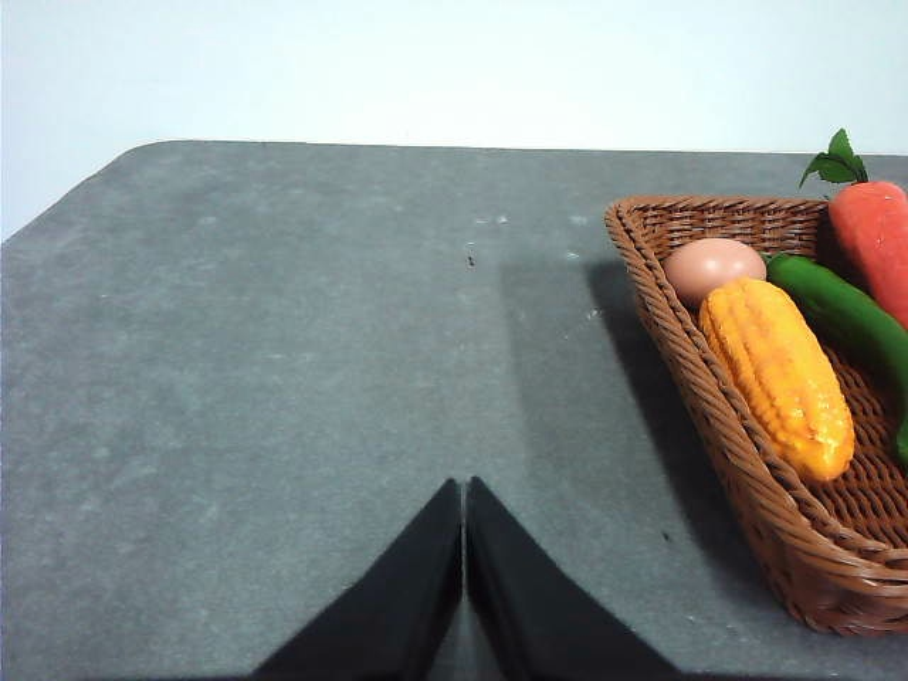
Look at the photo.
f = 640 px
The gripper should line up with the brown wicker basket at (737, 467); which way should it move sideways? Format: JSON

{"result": "right"}

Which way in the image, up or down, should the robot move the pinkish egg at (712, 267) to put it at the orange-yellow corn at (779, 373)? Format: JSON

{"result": "down"}

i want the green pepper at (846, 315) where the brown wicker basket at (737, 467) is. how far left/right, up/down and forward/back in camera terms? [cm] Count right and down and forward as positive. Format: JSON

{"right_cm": -11.6, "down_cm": 5.7, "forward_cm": -13.4}

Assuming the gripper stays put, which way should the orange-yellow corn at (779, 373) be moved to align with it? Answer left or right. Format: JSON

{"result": "left"}

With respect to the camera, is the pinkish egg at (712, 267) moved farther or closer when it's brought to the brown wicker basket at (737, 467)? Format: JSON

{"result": "closer"}

